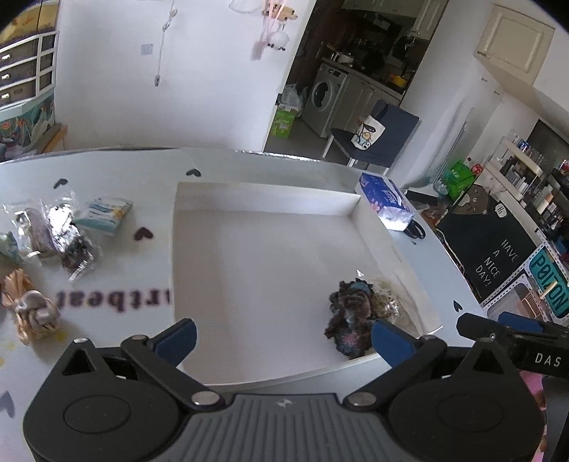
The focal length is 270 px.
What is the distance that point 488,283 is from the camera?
47.67 inches

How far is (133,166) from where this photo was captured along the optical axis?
40.8 cm

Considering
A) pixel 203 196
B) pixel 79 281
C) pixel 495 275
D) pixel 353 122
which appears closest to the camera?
pixel 79 281

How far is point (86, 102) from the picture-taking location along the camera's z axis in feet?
2.70

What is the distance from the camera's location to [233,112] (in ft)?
3.82

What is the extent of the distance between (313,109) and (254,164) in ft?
9.10

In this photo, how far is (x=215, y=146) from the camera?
50.94 inches

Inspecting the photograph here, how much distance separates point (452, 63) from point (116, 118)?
203.9 centimetres

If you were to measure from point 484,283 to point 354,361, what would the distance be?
147.7 cm

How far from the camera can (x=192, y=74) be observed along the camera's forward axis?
93.8cm

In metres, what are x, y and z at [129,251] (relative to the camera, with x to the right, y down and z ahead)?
(-0.199, -0.010, 0.301)

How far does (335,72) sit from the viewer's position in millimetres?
2306

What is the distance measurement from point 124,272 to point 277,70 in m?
1.20

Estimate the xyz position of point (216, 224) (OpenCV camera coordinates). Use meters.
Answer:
(-0.098, -0.051, 0.372)

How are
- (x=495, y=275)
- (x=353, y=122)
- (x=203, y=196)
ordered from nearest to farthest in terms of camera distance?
(x=203, y=196) → (x=495, y=275) → (x=353, y=122)

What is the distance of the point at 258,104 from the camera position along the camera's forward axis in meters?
1.17

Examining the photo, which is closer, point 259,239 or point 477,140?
point 259,239

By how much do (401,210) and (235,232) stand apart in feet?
1.05

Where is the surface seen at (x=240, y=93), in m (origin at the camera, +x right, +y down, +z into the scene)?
(-0.212, -0.802, 1.093)

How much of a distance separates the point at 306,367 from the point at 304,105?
3358mm

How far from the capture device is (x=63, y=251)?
246 millimetres

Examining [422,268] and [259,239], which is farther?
[422,268]

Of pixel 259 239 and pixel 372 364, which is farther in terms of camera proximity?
pixel 259 239
